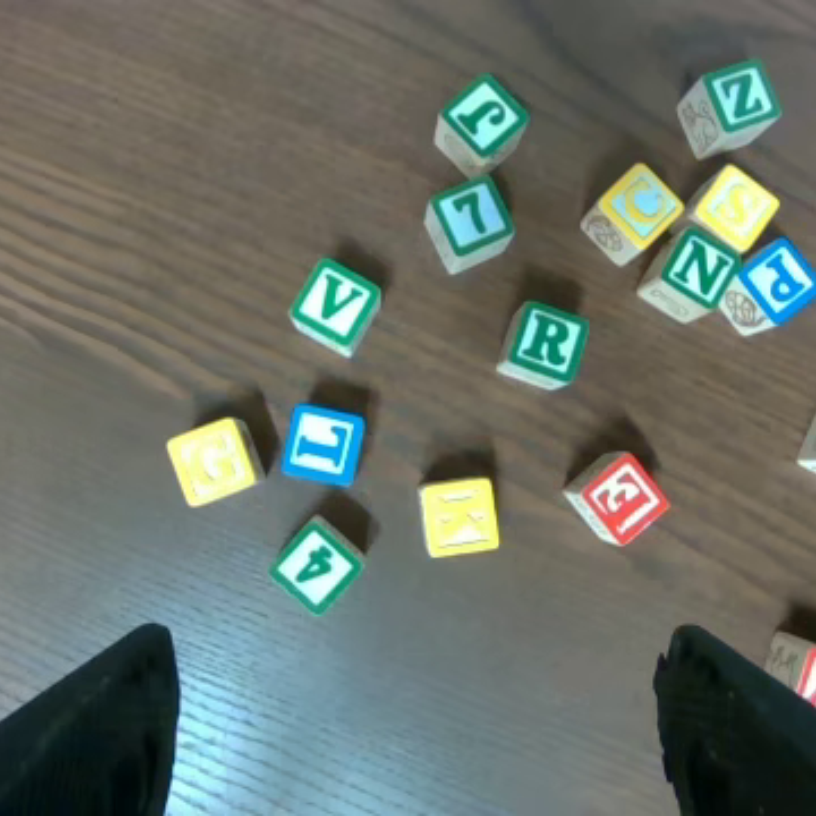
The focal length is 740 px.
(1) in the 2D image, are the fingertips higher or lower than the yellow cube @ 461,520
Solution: Lower
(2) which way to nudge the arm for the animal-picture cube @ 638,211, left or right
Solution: Right
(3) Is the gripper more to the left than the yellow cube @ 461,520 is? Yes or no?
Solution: Yes
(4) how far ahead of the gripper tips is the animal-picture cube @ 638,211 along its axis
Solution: 26.2 centimeters
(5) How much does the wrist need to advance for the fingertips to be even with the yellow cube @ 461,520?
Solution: 19.0 centimeters
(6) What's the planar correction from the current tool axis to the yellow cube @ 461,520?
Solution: Right: 2.1 centimeters, then down: 10.9 centimeters
